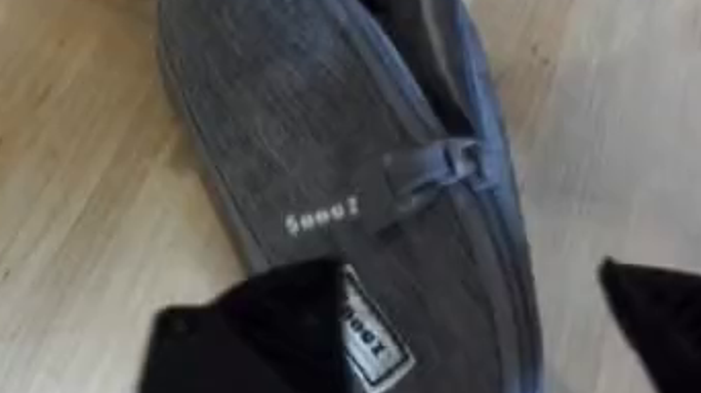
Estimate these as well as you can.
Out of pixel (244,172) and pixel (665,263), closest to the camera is pixel (244,172).
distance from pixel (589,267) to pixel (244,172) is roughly 14.3 cm
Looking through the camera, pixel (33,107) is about 28.7 cm away.
